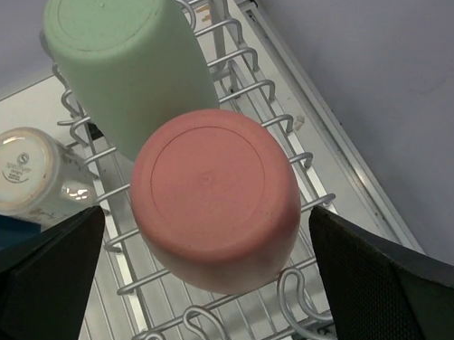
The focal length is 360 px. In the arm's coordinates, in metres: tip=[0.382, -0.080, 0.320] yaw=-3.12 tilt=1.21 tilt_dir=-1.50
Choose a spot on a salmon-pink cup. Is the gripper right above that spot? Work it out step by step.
Salmon-pink cup: at (212, 196)
Spot straight below the gripper: (203, 199)
Offset right in the picture ≈ 0.008 m
Offset up in the picture ≈ -0.006 m
Picture right, in the arm's axes = (cos(yaw), sin(yaw)) = (cos(-3.12), sin(-3.12)) = (-1.000, -0.022)
Picture up, in the arm's axes = (-sin(yaw), cos(yaw)) = (0.022, -1.000)
Move = offset right × picture right + offset up × picture up = 0.008 × (-1.000, -0.022) + (-0.006) × (0.022, -1.000) = (-0.008, 0.006) m
Target = tip + move = (0.382, -0.080) + (-0.008, 0.006) = (0.374, -0.074) m
Length of the move = √((-0.008)² + 0.006²) = 0.010 m
Lined up (within 0.02 m)? 0.010 < 0.02, so yes
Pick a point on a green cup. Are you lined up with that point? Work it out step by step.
Green cup: at (124, 47)
Spot straight below the gripper: (203, 199)
Offset right in the picture ≈ -0.026 m
Offset up in the picture ≈ 0.053 m
Picture right, in the arm's axes = (cos(yaw), sin(yaw)) = (cos(-3.12), sin(-3.12)) = (-1.000, -0.022)
Picture up, in the arm's axes = (-sin(yaw), cos(yaw)) = (0.022, -1.000)
Move = offset right × picture right + offset up × picture up = -0.026 × (-1.000, -0.022) + 0.053 × (0.022, -1.000) = (0.027, -0.052) m
Target = tip + move = (0.382, -0.080) + (0.027, -0.052) = (0.409, -0.132) m
Length of the move = √(0.027² + (-0.052)²) = 0.059 m
Lined up (within 0.02 m)? 0.059 ≥ 0.02, so no
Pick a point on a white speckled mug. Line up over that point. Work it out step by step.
White speckled mug: at (23, 174)
Spot straight below the gripper: (203, 199)
Offset right in the picture ≈ -0.191 m
Offset up in the picture ≈ 0.060 m
Picture right, in the arm's axes = (cos(yaw), sin(yaw)) = (cos(-3.12), sin(-3.12)) = (-1.000, -0.022)
Picture up, in the arm's axes = (-sin(yaw), cos(yaw)) = (0.022, -1.000)
Move = offset right × picture right + offset up × picture up = -0.191 × (-1.000, -0.022) + 0.060 × (0.022, -1.000) = (0.192, -0.056) m
Target = tip + move = (0.382, -0.080) + (0.192, -0.056) = (0.574, -0.136) m
Length of the move = √(0.192² + (-0.056)²) = 0.200 m
Lined up already (within 0.02 m)? 0.200 ≥ 0.02, so no
